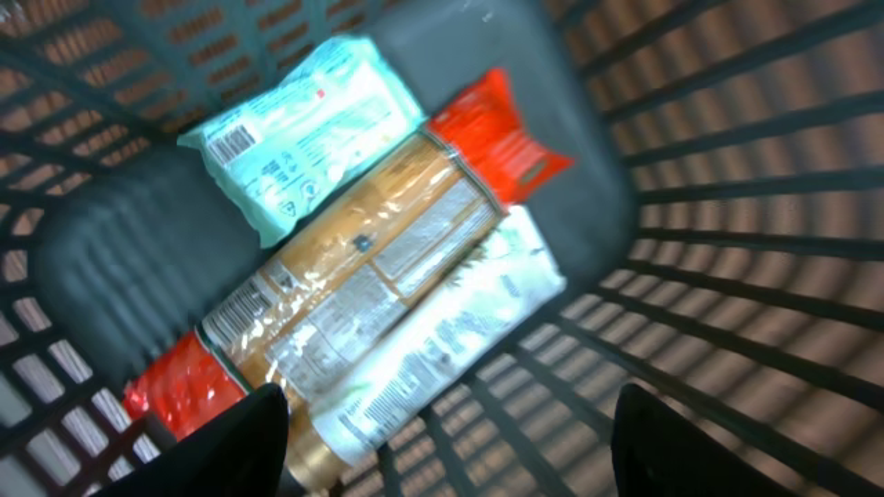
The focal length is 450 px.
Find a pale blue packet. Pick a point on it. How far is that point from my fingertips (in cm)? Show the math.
Where the fingertips would meet: pixel (439, 408), depth ≈ 9.5 cm
Pale blue packet: pixel (286, 145), depth ≈ 26.5 cm
Forward = object depth − fingertip depth = 26.5 − 9.5 = 17.0 cm
Right of the fingertips ≈ -9.2 cm
Down from the fingertips ≈ -9.6 cm
Total distance = √(forward² + right² + down²) = √(17.0² + (-9.2)² + (-9.6)²) = 21.6 cm
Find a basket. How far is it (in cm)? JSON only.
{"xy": [707, 98], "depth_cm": 25.0}
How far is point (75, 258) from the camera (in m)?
0.259
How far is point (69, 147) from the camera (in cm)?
20.7
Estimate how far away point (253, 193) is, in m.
0.265
